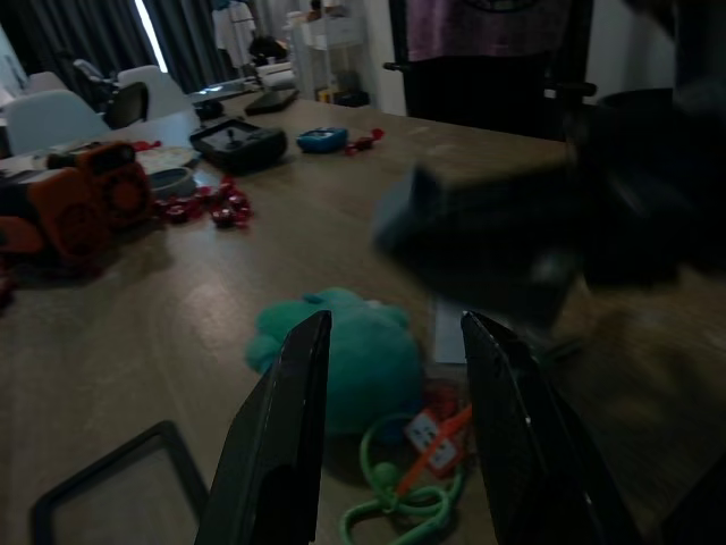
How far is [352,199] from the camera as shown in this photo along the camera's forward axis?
0.466m

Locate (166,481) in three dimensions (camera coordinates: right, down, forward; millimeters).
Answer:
(-93, 99, 211)

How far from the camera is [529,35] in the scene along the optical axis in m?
0.874

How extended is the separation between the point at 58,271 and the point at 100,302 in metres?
0.092

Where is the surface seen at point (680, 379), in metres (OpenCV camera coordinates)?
(0.152, 0.051, 0.215)

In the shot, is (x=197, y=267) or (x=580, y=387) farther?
(x=197, y=267)

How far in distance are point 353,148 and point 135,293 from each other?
34.6 centimetres

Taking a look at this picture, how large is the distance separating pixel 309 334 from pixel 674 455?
176 mm

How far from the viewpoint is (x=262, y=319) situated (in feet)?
0.823

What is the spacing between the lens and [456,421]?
0.204 meters

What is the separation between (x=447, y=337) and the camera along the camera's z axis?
26.3 cm

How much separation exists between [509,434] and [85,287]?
41.8 cm

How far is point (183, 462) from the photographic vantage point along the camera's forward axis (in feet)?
0.715

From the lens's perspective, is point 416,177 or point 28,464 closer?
point 416,177

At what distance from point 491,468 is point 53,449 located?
25.7 cm

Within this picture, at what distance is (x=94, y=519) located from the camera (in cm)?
20.2

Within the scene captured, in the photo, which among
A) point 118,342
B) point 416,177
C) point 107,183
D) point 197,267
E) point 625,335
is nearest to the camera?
point 416,177

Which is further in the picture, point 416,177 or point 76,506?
point 76,506

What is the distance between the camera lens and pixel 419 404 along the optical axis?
21.2cm

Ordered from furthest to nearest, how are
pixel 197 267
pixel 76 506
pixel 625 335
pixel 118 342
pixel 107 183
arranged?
1. pixel 107 183
2. pixel 197 267
3. pixel 118 342
4. pixel 625 335
5. pixel 76 506

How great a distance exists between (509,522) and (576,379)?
174 millimetres

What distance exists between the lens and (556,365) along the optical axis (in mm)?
234

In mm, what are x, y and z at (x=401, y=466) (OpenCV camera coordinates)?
(16, 84, 196)
